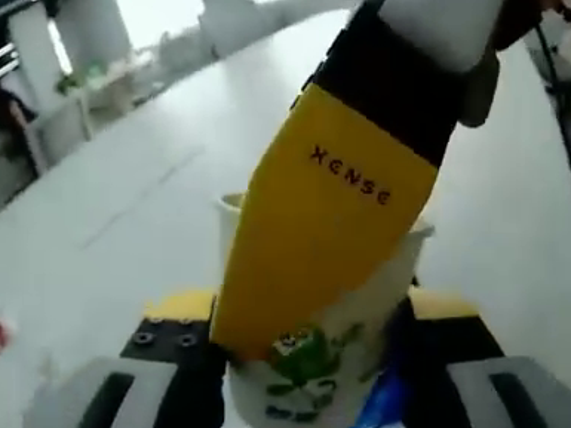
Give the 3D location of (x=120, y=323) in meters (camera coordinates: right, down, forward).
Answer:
(-0.164, 0.116, 0.273)

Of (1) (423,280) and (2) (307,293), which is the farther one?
(1) (423,280)

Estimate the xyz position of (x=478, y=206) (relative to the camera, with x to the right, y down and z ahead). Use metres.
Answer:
(0.180, 0.000, 0.258)

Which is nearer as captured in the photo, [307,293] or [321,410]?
[307,293]

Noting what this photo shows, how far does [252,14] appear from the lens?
1435 mm

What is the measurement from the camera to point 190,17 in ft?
9.282

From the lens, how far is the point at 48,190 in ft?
2.134

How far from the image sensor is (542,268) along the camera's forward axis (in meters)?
0.185

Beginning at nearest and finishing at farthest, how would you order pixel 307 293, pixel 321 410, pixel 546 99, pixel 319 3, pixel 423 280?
pixel 307 293, pixel 321 410, pixel 423 280, pixel 546 99, pixel 319 3

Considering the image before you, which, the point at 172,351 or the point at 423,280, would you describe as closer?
the point at 172,351

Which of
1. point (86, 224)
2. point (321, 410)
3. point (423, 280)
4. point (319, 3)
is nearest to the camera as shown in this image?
point (321, 410)

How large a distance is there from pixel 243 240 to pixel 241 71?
3.244 ft

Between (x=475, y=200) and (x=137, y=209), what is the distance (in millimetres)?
438

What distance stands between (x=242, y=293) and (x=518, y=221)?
26.3 cm

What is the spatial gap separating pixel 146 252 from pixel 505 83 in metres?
0.612

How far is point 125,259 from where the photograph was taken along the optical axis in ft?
1.149

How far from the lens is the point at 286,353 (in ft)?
0.277

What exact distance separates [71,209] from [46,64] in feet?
16.852

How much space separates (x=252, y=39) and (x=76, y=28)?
16.368 feet

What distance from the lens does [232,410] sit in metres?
0.188

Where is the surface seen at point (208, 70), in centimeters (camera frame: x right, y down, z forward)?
(-32.0, -56.5, 114.5)

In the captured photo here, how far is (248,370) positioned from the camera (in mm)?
92

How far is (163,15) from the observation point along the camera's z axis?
2987 millimetres
